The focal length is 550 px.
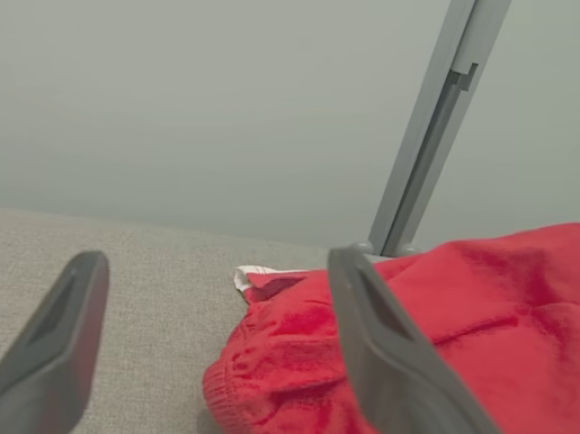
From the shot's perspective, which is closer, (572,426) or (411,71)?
(572,426)

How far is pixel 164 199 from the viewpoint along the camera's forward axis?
70.3cm

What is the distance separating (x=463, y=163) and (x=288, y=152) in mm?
242

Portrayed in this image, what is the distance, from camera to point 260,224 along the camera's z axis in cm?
74.6

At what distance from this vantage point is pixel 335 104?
694mm

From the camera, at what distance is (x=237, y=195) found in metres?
0.720

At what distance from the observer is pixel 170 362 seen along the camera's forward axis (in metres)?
0.280

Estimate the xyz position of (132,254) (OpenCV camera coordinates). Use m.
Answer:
(-0.110, 0.027, 0.380)

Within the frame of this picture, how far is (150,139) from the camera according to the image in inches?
26.19

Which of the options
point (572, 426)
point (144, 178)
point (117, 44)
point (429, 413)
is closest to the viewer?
point (429, 413)

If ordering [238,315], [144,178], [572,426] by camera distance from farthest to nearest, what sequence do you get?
[144,178], [238,315], [572,426]

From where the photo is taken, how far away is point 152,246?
40.4 cm

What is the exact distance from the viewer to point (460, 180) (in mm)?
786

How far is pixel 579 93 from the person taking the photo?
0.752 m

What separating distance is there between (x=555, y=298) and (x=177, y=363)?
0.625 ft

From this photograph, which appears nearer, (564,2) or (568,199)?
(564,2)

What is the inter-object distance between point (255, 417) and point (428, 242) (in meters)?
0.637

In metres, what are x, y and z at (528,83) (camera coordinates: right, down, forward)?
(0.299, -0.168, 0.736)

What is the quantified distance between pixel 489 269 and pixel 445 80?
46.7cm

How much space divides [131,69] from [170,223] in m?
0.204

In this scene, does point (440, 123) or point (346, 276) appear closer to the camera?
point (346, 276)

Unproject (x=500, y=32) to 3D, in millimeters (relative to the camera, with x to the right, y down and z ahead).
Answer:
(252, -223, 701)

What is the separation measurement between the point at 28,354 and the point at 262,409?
15.9 centimetres
